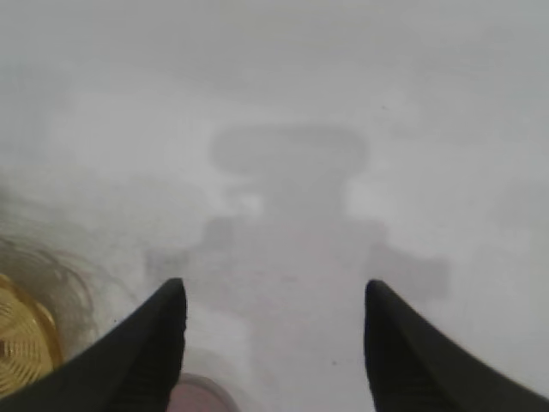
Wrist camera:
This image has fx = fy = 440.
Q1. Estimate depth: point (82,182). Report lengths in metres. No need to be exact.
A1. 0.25 m.

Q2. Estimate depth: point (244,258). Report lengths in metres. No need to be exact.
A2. 0.24 m.

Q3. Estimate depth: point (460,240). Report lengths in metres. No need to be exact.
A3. 0.24 m.

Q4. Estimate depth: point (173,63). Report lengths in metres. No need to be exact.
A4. 0.25 m.

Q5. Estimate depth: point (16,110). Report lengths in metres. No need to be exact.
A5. 0.25 m.

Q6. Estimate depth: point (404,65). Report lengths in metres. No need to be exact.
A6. 0.24 m.

